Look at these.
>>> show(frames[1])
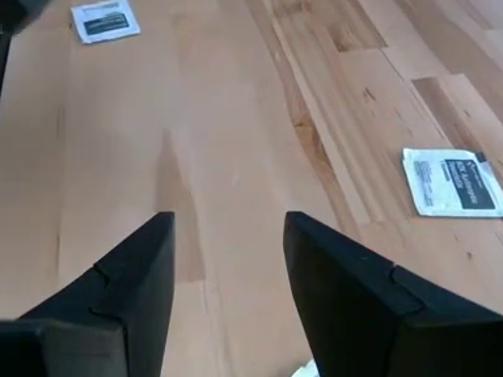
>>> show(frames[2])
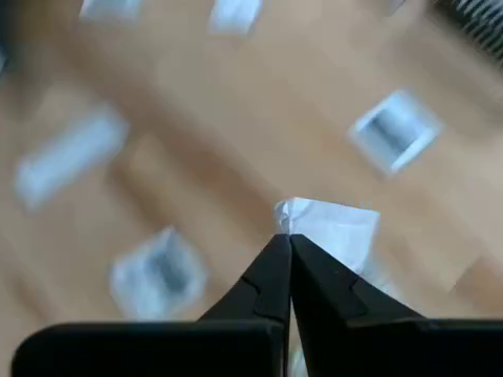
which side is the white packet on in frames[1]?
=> Right.
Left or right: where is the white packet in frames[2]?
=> Left.
